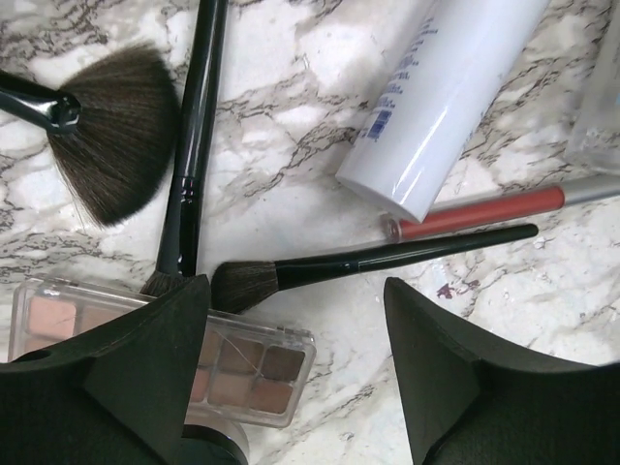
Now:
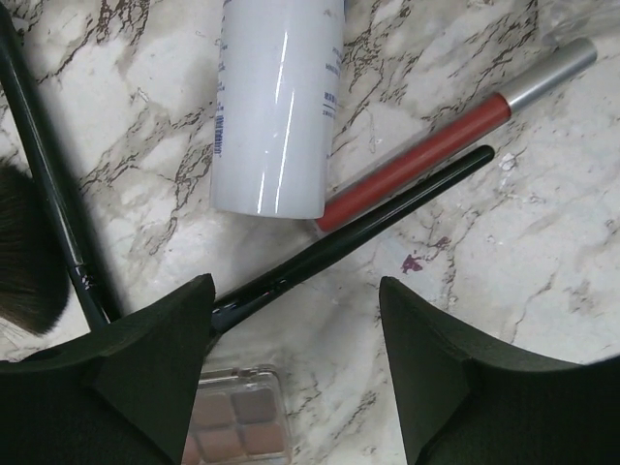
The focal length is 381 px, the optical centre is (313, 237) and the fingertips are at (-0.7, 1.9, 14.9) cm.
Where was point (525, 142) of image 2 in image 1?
[555, 234]
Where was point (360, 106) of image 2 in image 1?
[463, 154]
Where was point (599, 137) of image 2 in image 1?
[599, 251]
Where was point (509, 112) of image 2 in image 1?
[561, 204]
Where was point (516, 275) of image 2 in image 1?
[512, 329]
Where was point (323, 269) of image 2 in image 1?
[383, 269]
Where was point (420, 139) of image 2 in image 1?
[492, 199]
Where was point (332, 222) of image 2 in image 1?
[409, 234]
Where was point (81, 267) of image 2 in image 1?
[190, 180]
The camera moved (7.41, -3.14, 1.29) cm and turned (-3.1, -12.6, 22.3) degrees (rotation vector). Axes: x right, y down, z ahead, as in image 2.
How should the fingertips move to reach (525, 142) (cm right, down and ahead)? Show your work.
Match in image 1: (555, 234)
Lens distortion: small
With the camera's turn undone = (555, 234) rotated by (3.1, 12.6, -22.3) degrees = (666, 83)
Parallax in x = 666 - 525 = 141 px
Pixels from centre = 666 - 313 = 353 px
Depth = (focal length · move right - pixels from centre · move ahead) / parallax = (381 · 7.41 - 353 · 1.29) / 141 = (2823.21 - 455.37) / 141 = 2367.84 / 141 = 16.8 cm
Right of the camera = (x - centre x) · depth / focal length = (525 - 313) · 16.8 / 381 = 9.3 cm
Down from the camera = (y - centre y) · depth / focal length = (142 - 237) · 16.8 / 381 = -4.2 cm
Offset = (right, down, depth) - fingertips = (9.3, -4.2, 16.8) - (-0.7, 1.9, 14.9) = (10.0, -6.1, 1.9) cm
Between the fingers? no
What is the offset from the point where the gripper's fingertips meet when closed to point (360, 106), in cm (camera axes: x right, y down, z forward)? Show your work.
Match in image 1: (463, 154)
Lens distortion: small
With the camera's turn undone = (463, 154) rotated by (3.1, 12.6, -22.3) degrees = (517, 47)
Parallax in x = 517 - 360 = 157 px
Pixels from centre = 517 - 313 = 204 px
Depth = (focal length · move right - pixels from centre · move ahead) / parallax = (381 · 7.41 - 204 · 1.29) / 157 = (2823.21 - 263.16) / 157 = 2560.05 / 157 = 16.3 cm
Right of the camera = (x - centre x) · depth / focal length = (360 - 313) · 16.3 / 381 = 2.0 cm
Down from the camera = (y - centre y) · depth / focal length = (106 - 237) · 16.3 / 381 = -5.6 cm
Offset = (right, down, depth) - fingertips = (2.0, -5.6, 16.3) - (-0.7, 1.9, 14.9) = (2.7, -7.5, 1.4) cm
Between the fingers? no
